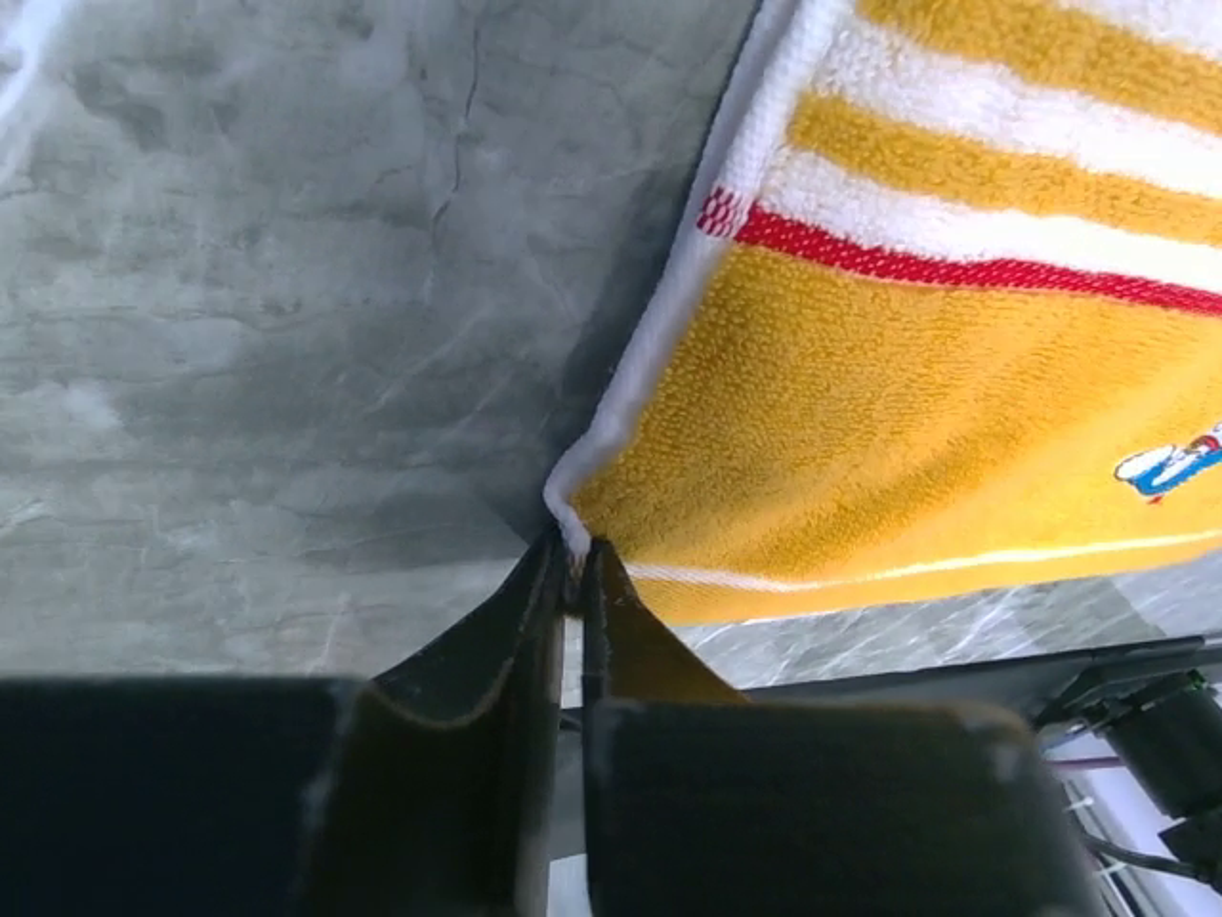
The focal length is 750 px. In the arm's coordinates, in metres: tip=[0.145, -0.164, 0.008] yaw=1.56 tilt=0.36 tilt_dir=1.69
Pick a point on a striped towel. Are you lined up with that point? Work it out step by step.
Striped towel: at (919, 371)
Where the gripper would land: (572, 536)
Gap right in the image ≈ 0.062 m
Gap up in the image ≈ 0.037 m
Image right, in the arm's axes = (cos(yaw), sin(yaw)) = (cos(1.56), sin(1.56)) = (0.011, 1.000)
Image up, in the arm's axes = (-sin(yaw), cos(yaw)) = (-1.000, 0.011)
Move = gap right * image right + gap up * image up = 0.062 * (0.011, 1.000) + 0.037 * (-1.000, 0.011) = (-0.036, 0.062) m
New position = tip + move = (0.145, -0.164) + (-0.036, 0.062) = (0.109, -0.102) m
Distance to move = sqrt((-0.036)^2 + 0.062^2) = 0.072 m
Lined up (within 0.02 m)? 0.072 >= 0.02, so no
